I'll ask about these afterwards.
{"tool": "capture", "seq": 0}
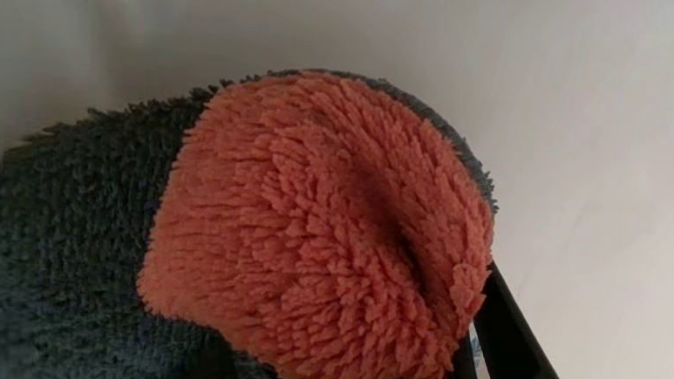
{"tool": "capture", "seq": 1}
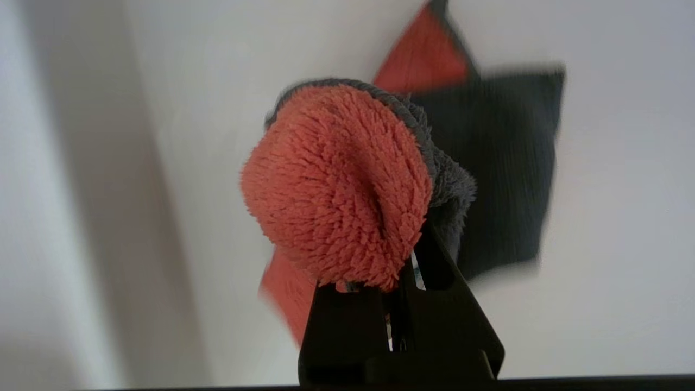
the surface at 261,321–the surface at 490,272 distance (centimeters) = 13.2
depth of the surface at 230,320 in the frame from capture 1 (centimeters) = 20.5
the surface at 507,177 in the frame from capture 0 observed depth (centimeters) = 18.0
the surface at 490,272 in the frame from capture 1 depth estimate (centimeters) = 18.8
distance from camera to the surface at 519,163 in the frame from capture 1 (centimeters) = 17.9
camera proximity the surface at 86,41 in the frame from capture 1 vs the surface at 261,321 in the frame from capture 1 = surface at 86,41 in the frame from capture 1
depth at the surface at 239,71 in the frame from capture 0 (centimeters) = 15.9
